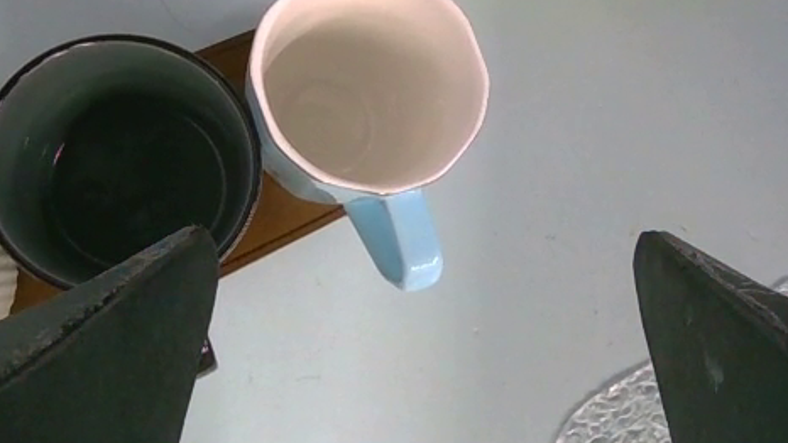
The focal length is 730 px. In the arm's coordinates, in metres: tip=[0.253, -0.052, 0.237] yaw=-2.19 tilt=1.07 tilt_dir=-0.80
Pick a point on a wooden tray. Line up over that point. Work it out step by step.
Wooden tray: at (290, 217)
Where the gripper would land: (289, 270)
Error right in the image ≈ -0.004 m
Error up in the image ≈ 0.024 m
Image right, in the arm's axes = (cos(yaw), sin(yaw)) = (cos(-2.19), sin(-2.19)) = (-0.580, -0.814)
Image up, in the arm's axes = (-sin(yaw), cos(yaw)) = (0.814, -0.580)
Move = error right × image right + error up × image up = -0.004 × (-0.580, -0.814) + 0.024 × (0.814, -0.580) = (0.022, -0.011) m
Target = tip + move = (0.253, -0.052) + (0.022, -0.011) = (0.275, -0.063) m
Length of the move = √(0.022² + (-0.011)²) = 0.025 m
Lined up before the move (within 0.02 m)? 0.025 ≥ 0.02, so no
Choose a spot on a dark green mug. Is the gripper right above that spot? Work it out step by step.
Dark green mug: at (119, 149)
Where the gripper would land: (289, 270)
Error right in the image ≈ -0.080 m
Error up in the image ≈ 0.051 m
Image right, in the arm's axes = (cos(yaw), sin(yaw)) = (cos(-2.19), sin(-2.19)) = (-0.580, -0.814)
Image up, in the arm's axes = (-sin(yaw), cos(yaw)) = (0.814, -0.580)
Move = error right × image right + error up × image up = -0.080 × (-0.580, -0.814) + 0.051 × (0.814, -0.580) = (0.088, 0.036) m
Target = tip + move = (0.253, -0.052) + (0.088, 0.036) = (0.341, -0.016) m
Length of the move = √(0.088² + 0.036²) = 0.095 m
Lined up (within 0.02 m)? 0.095 ≥ 0.02, so no
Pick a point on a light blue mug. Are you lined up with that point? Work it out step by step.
Light blue mug: at (369, 82)
Where the gripper would land: (289, 270)
Error right in the image ≈ 0.027 m
Error up in the image ≈ 0.084 m
Image right, in the arm's axes = (cos(yaw), sin(yaw)) = (cos(-2.19), sin(-2.19)) = (-0.580, -0.814)
Image up, in the arm's axes = (-sin(yaw), cos(yaw)) = (0.814, -0.580)
Move = error right × image right + error up × image up = 0.027 × (-0.580, -0.814) + 0.084 × (0.814, -0.580) = (0.053, -0.071) m
Target = tip + move = (0.253, -0.052) + (0.053, -0.071) = (0.306, -0.123) m
Length of the move = √(0.053² + (-0.071)²) = 0.089 m
Lined up (within 0.02 m)? 0.089 ≥ 0.02, so no
